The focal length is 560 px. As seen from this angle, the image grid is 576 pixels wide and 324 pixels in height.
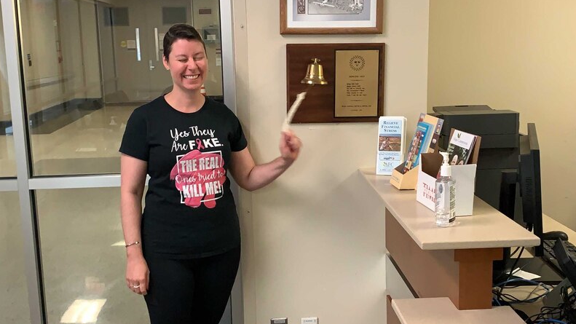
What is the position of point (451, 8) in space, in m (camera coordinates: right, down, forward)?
(0.88, -0.83, 3.05)

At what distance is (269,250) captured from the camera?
2323mm

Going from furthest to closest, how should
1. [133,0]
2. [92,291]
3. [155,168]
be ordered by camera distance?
1. [92,291]
2. [133,0]
3. [155,168]

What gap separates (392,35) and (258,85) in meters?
0.56

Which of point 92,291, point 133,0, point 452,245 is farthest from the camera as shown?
point 92,291

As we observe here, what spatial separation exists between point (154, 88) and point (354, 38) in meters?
0.87

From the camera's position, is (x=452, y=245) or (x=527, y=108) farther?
(x=527, y=108)

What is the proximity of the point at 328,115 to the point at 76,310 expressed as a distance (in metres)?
1.55

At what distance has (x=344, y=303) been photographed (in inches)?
93.4

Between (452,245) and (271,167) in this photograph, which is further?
(271,167)

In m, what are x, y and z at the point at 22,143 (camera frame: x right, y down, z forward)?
(-1.10, -0.08, 2.33)

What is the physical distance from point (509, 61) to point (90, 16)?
216cm

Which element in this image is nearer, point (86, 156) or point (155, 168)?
point (155, 168)

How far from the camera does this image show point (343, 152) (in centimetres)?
227

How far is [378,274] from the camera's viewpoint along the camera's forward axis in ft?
7.74

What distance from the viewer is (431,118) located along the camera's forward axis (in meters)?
1.94

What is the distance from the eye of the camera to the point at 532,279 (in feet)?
6.51

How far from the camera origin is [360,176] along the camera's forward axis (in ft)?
7.52

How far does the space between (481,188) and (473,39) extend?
51.2 inches

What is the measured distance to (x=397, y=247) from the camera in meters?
2.16

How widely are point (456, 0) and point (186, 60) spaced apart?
1774mm

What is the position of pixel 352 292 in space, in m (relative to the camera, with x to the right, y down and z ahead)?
(0.27, 0.55, 2.37)

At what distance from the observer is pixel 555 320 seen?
1.64m
